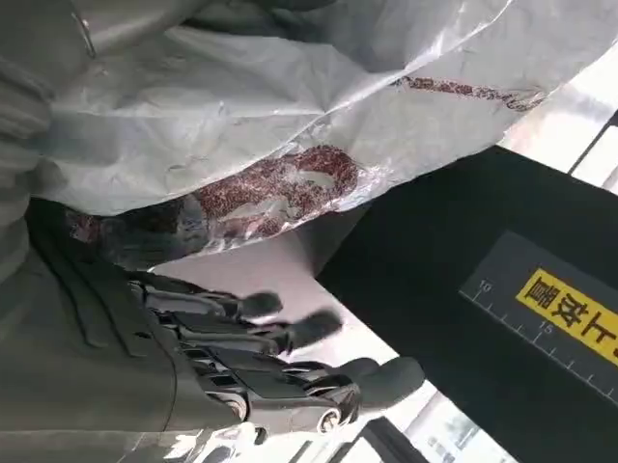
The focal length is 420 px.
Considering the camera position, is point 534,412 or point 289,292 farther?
point 289,292

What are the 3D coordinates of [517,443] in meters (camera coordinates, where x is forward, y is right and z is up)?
(0.202, 0.103, -0.105)

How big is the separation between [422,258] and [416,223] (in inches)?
1.01

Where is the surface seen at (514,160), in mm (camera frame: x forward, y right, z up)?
(264, 131, 46)

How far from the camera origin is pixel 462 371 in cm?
22.8

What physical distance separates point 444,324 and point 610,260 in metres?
0.092

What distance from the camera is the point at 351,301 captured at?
28.3 cm

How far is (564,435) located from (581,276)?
0.263 ft

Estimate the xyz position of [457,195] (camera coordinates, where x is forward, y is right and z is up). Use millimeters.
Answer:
(273, 98, 24)

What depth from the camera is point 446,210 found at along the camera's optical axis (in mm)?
272

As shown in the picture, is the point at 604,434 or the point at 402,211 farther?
the point at 402,211

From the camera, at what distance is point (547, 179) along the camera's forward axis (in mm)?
248

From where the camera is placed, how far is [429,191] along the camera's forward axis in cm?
28.5

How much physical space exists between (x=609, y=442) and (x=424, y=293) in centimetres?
11.3

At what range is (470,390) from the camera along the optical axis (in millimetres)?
222

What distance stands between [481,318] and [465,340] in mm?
15

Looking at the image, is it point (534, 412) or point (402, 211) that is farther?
point (402, 211)

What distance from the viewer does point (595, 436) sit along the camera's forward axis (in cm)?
18.7

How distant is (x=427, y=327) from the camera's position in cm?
24.8

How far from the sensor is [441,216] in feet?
0.892

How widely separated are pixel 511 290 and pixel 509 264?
0.016 meters
